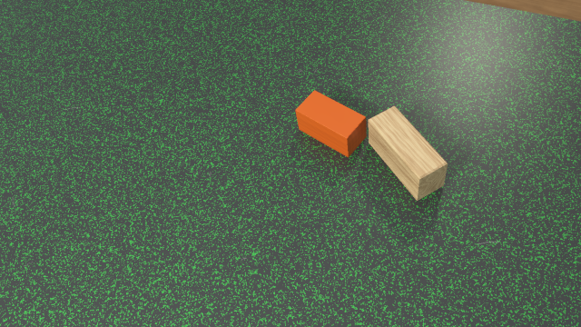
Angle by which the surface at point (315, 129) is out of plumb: 0 degrees
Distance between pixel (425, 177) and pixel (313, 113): 9.7cm
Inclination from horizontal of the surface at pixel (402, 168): 90 degrees
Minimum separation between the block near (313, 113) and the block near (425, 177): 0.5cm
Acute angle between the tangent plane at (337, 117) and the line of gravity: 90 degrees
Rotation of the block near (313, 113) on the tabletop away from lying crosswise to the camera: 39 degrees
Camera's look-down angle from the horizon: 55 degrees
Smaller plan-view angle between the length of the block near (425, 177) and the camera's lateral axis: 61 degrees
